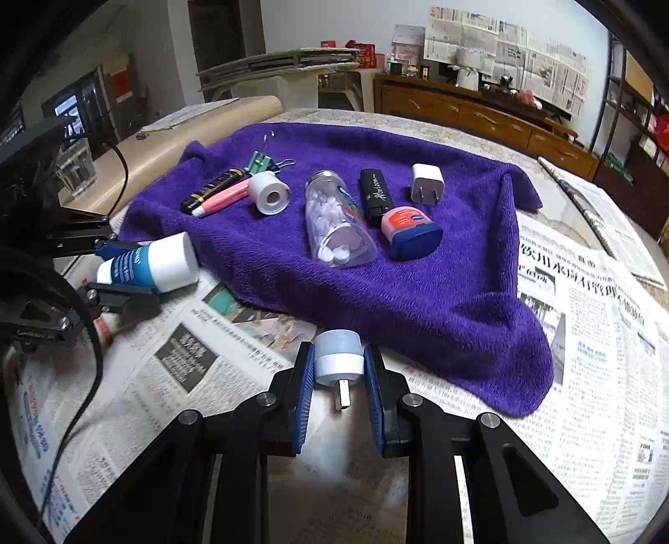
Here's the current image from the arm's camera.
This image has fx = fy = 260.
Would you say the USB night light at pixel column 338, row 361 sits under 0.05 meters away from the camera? Nope.
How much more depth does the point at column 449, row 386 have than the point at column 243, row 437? 0.058 meters.
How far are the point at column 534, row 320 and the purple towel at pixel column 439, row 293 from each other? 0.062 meters.
